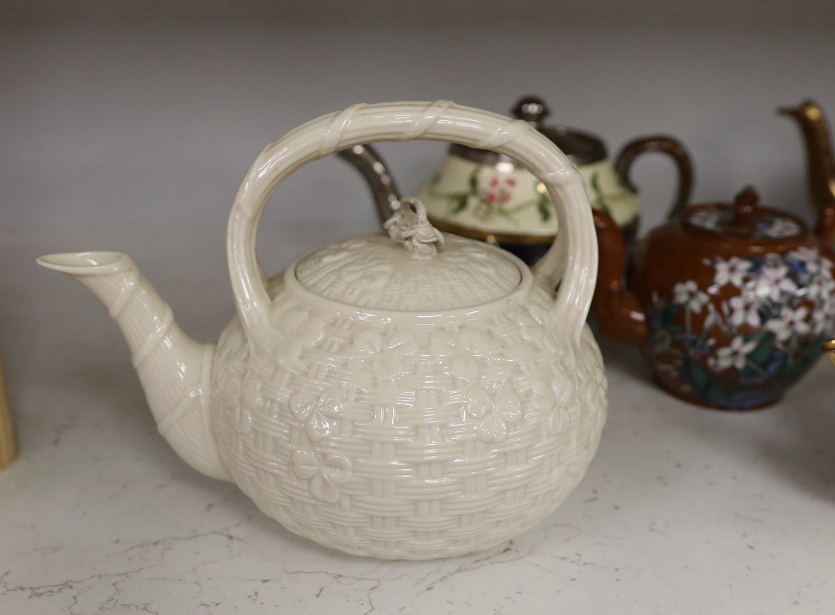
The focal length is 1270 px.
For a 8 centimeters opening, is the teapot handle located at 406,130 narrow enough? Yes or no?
No.
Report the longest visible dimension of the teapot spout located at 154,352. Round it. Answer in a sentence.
At full length, the teapot spout located at 154,352 measures close to 11 centimeters.
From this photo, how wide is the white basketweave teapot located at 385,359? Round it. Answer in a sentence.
In reality, the white basketweave teapot located at 385,359 is 22 centimeters wide.
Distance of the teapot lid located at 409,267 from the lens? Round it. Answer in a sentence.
The camera is separated from the teapot lid located at 409,267 by 51 centimeters.
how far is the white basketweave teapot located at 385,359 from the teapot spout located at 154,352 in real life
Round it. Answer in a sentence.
The direct distance between the teapot spout located at 154,352 and the white basketweave teapot located at 385,359 works out to 10 centimeters.
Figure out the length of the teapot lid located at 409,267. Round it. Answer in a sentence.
Judging from the image, the teapot lid located at 409,267 is about 9 centimeters long.
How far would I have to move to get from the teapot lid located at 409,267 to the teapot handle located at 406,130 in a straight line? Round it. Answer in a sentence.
The actual distance between the teapot lid located at 409,267 and the teapot handle located at 406,130 is close to 6 centimeters.
